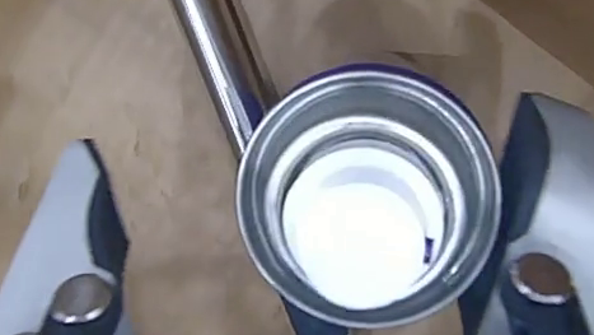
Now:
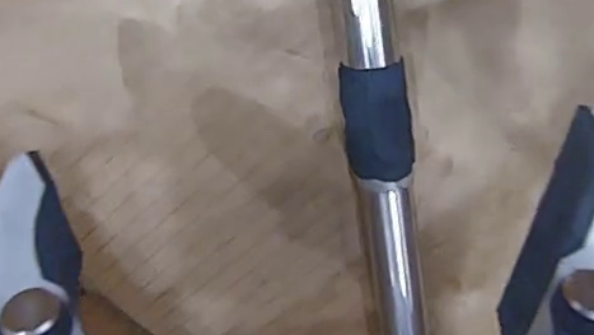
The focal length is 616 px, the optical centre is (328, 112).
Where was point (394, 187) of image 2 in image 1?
out of view
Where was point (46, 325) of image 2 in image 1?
on the gripper
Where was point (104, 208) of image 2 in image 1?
out of view
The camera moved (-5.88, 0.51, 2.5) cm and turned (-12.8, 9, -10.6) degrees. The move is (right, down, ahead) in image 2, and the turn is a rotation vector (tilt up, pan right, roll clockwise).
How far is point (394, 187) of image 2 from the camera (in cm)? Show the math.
Same point in image 1: out of view, so can't triangulate
Estimated depth ≈ 18.1 cm
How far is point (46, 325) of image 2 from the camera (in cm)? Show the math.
Same point in image 1: it moves with the camera, so can't triangulate
Estimated depth ≈ 8.4 cm
